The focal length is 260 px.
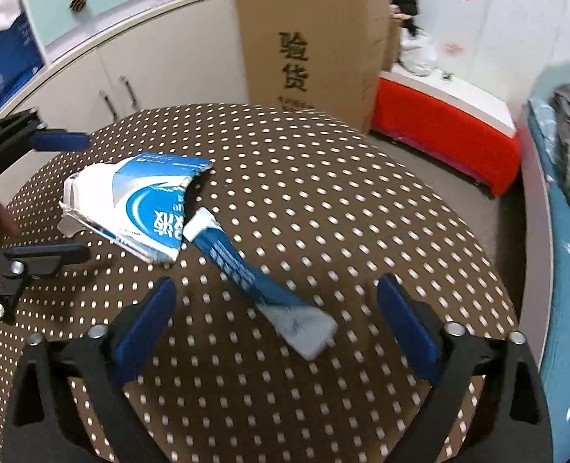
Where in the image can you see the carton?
(142,198)

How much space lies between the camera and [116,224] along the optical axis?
142 millimetres

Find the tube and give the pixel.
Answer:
(233, 261)

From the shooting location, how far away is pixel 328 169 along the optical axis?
177 mm

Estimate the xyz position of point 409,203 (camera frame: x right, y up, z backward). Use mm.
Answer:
(86, 17, -160)

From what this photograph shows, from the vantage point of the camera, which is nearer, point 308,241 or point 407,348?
point 407,348

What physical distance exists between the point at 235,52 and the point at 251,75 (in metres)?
0.117

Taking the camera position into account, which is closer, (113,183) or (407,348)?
(407,348)

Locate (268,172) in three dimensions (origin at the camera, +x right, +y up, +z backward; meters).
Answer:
(-0.012, 0.042, -0.178)

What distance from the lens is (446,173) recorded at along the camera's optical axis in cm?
107.4

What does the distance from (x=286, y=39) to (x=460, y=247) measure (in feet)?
2.647

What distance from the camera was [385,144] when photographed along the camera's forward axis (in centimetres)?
117.6

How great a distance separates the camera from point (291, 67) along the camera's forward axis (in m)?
0.730

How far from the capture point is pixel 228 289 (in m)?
0.136

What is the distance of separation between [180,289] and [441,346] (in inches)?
5.13

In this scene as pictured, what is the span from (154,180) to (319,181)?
11.0 cm

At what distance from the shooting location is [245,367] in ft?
0.377

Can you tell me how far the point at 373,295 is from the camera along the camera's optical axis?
0.433 feet

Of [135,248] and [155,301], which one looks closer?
[155,301]

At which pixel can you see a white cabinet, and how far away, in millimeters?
(130, 61), 468 millimeters
